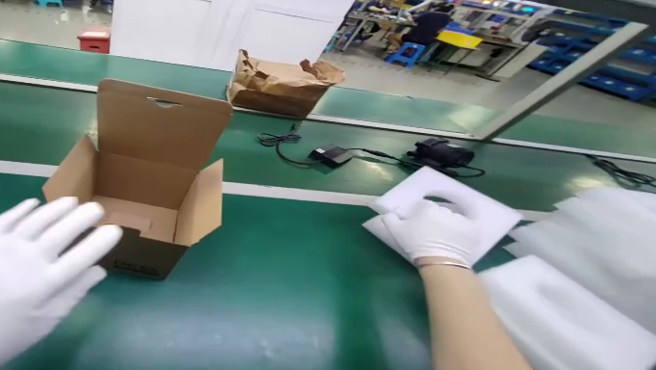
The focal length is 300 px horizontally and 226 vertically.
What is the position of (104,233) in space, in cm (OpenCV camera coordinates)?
(-16.8, 6.2, 21.2)

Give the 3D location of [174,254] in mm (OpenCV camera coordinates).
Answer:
(-186, 130, 386)

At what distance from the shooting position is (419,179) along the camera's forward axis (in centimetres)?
67.8

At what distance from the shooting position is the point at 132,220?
42.6 cm

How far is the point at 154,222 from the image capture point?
453 millimetres

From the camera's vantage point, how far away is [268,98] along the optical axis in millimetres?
933

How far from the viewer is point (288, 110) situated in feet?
3.260

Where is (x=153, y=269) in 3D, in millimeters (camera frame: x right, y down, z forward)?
(-218, 161, 387)

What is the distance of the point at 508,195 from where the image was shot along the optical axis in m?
1.838

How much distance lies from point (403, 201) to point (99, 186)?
1.694ft

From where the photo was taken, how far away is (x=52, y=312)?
0.177 m

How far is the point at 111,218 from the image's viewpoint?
1.332ft

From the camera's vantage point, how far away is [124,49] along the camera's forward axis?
1.426 meters
